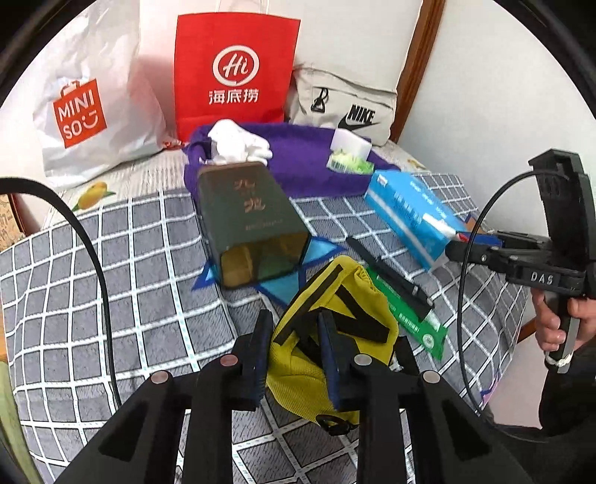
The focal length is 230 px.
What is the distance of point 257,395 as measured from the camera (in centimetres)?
6.8

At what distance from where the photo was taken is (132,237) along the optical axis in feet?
0.687

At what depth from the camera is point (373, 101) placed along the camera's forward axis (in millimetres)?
461

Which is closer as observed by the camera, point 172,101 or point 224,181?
point 224,181

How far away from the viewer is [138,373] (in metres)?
0.135

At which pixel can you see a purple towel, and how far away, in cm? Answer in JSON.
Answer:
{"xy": [298, 160], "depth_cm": 37.7}

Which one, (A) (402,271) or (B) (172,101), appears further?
(B) (172,101)

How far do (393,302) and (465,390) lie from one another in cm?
14.0

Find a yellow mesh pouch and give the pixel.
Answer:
(335,298)

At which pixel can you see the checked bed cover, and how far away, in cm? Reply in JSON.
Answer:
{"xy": [112, 279], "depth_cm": 17.9}

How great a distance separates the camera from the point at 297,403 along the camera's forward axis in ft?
0.345

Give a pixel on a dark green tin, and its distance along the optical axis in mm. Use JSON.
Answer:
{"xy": [250, 220], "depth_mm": 179}

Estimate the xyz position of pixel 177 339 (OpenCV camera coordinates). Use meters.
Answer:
(-0.095, 0.066, 0.162)

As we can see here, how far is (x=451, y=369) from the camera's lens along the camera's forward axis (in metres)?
0.187

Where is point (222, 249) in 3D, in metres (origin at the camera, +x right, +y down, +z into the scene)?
(-0.052, -0.007, 0.162)

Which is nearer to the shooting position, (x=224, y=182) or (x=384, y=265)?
(x=224, y=182)

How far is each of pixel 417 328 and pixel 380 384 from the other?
179 millimetres

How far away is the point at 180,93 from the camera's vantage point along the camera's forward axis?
29.8 cm

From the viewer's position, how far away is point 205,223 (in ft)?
0.658

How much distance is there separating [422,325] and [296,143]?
396 millimetres

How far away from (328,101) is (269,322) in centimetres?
49.9
